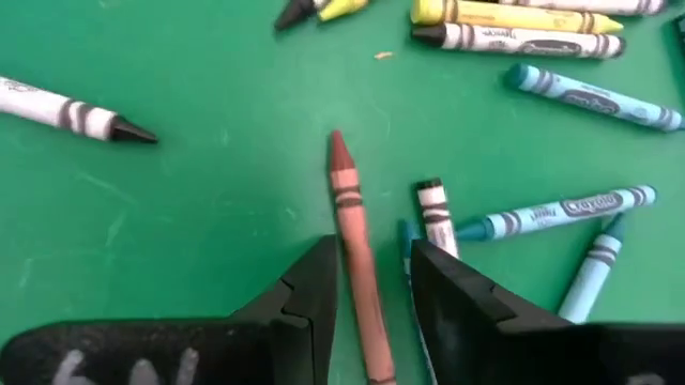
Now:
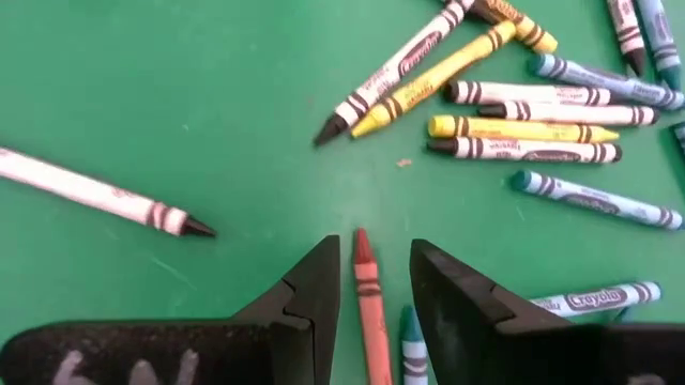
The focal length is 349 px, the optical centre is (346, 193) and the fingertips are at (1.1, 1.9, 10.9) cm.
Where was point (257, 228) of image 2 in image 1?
[208, 132]
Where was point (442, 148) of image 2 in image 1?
[428, 36]
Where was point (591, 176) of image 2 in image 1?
[591, 72]
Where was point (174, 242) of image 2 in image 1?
[103, 150]
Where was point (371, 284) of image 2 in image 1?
[351, 192]
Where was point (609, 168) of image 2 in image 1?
[610, 64]
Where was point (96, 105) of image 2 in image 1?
out of view
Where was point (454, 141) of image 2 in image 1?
[442, 28]
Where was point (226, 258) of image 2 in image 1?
[172, 169]
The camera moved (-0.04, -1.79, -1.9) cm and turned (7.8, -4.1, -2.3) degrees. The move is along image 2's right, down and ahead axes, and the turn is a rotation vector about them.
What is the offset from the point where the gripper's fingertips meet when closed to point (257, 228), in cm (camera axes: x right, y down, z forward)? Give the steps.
In image 1: (208, 132)
Lens distortion: small
With the camera's turn undone = (208, 132) rotated by (-7.8, 4.1, 2.3) degrees = (239, 176)
Disparity in y = 176 - 228 = -52 px
Pixels from centre = 176 - 193 = -17 px
Depth = (focal length * move down - pixels from centre * move ahead) / disparity = (349 * (-1.79) - (-17) * (-1.9)) / (-52) = (-624.71 - 32.3) / (-52) = -657.01 / (-52) = 12.6 cm
Right of the camera = (x - centre x) * depth / focal length = (257 - 346) * 12.6 / 349 = -3.2 cm
Down from the camera = (y - centre y) * depth / focal length = (228 - 193) * 12.6 / 349 = 1.3 cm
Offset = (right, down, depth) - fingertips = (-3.2, 1.3, 12.6) - (1.1, 1.9, 10.9) = (-4.3, -0.6, 1.7) cm
Between the fingers? no
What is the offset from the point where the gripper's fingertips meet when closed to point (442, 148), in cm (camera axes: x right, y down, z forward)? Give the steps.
In image 1: (428, 36)
Lens distortion: small
With the camera's turn undone = (428, 36) rotated by (-7.8, 4.1, 2.3) degrees = (455, 91)
Disparity in y = 91 - 148 = -57 px
Pixels from centre = 91 - 193 = -102 px
Depth = (focal length * move down - pixels from centre * move ahead) / disparity = (349 * (-1.79) - (-102) * (-1.9)) / (-57) = (-624.71 - 193.8) / (-57) = -818.51 / (-57) = 14.4 cm
Right of the camera = (x - centre x) * depth / focal length = (442 - 346) * 14.4 / 349 = 4.0 cm
Down from the camera = (y - centre y) * depth / focal length = (148 - 193) * 14.4 / 349 = -1.9 cm
Offset = (right, down, depth) - fingertips = (4.0, -1.9, 14.4) - (1.1, 1.9, 10.9) = (2.9, -3.8, 3.5) cm
Between the fingers? no
